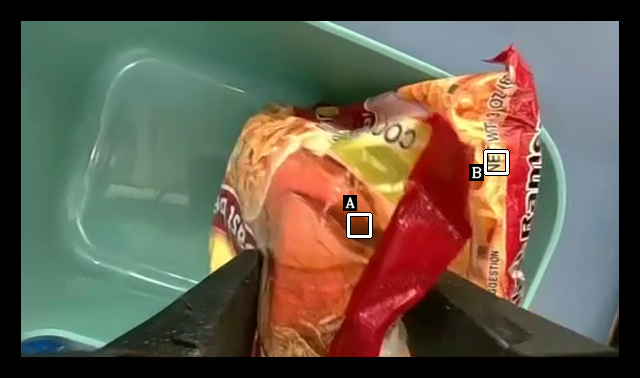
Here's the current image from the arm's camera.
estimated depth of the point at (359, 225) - 8.6 centimetres.
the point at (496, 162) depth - 9.1 centimetres.
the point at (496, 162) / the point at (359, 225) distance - 3.3 centimetres.
